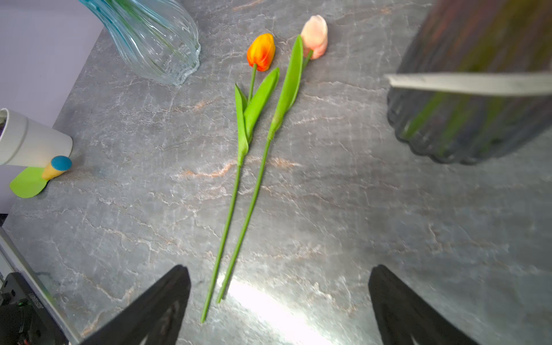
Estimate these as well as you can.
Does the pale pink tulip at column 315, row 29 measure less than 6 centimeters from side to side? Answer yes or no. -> Yes.
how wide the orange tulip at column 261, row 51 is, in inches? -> Around 1.2 inches across.
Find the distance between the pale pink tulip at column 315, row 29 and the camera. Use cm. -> About 22.3 centimeters from the camera.
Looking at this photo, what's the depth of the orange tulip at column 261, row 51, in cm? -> Close to 24.6 centimeters.
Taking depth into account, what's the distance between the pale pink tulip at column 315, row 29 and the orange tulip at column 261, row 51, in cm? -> It comes to 6.8 centimeters.
